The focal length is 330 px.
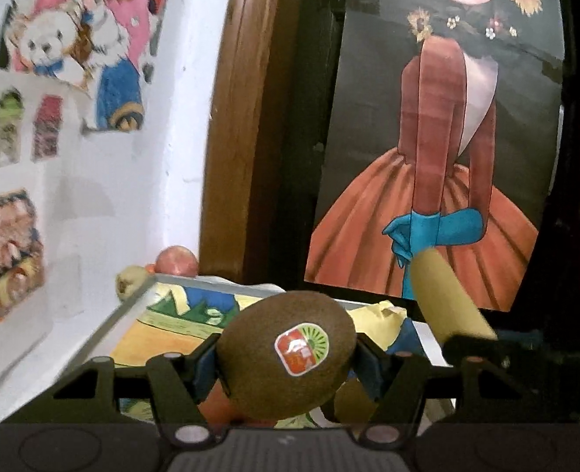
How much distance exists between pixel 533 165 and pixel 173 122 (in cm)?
81.4

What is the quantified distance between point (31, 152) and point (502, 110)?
0.864 metres

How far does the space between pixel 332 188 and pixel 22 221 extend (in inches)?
23.48

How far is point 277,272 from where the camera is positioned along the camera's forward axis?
0.776m

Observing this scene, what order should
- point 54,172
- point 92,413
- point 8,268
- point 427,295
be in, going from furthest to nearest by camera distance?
1. point 54,172
2. point 8,268
3. point 427,295
4. point 92,413

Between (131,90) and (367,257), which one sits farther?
(367,257)

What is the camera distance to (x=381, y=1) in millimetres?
573

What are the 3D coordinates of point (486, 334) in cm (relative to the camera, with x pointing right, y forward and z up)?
(10.4, 14.2, -5.0)

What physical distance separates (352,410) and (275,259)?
21.14 inches

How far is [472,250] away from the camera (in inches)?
27.94

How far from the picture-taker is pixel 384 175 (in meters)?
0.685

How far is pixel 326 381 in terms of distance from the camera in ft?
0.390

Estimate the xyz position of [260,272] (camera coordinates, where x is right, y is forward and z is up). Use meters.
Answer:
(-0.063, 0.693, -0.078)

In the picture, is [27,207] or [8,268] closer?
[8,268]

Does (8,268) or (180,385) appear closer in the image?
(180,385)

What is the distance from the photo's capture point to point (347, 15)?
59.2 centimetres

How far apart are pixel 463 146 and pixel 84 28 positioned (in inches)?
28.78

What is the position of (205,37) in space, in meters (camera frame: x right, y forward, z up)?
(-0.134, 0.444, 0.324)

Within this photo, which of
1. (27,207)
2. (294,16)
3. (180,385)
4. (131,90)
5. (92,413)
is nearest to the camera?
(92,413)

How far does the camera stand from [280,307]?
128mm

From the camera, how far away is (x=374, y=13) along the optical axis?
58.4 cm

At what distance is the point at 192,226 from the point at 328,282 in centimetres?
37.4

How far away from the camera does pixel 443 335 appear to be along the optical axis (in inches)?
6.35
